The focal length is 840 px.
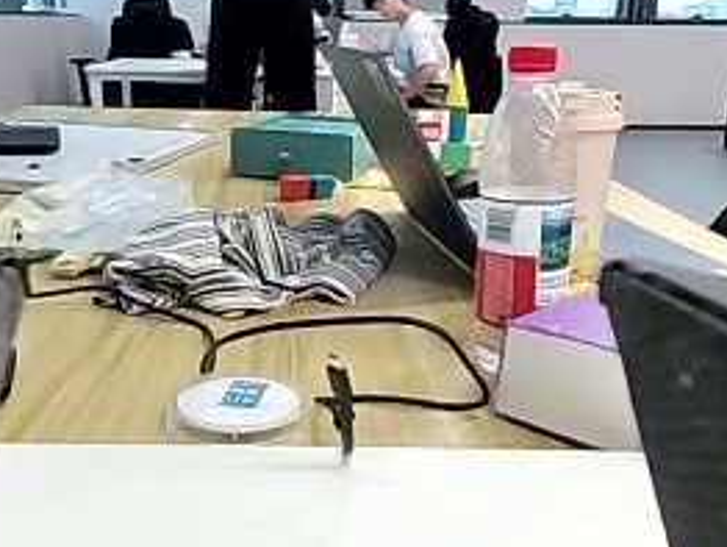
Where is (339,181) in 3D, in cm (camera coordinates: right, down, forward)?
(-2.9, -11.3, 102.4)

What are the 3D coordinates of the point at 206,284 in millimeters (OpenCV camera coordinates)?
(-121, 9, 639)

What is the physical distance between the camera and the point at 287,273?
0.67 metres

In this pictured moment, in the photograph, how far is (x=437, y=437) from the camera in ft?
1.54

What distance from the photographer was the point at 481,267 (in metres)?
0.58

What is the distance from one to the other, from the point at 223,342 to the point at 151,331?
0.164 ft

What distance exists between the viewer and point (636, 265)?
95 millimetres

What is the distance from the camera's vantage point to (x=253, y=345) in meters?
0.55

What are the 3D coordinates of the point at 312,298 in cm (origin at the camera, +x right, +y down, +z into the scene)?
(-4.0, 1.9, 64.7)

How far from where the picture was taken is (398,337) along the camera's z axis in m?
0.59

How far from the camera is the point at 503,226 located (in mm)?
565

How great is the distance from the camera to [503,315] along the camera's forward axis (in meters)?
0.57

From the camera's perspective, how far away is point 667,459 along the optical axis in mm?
89
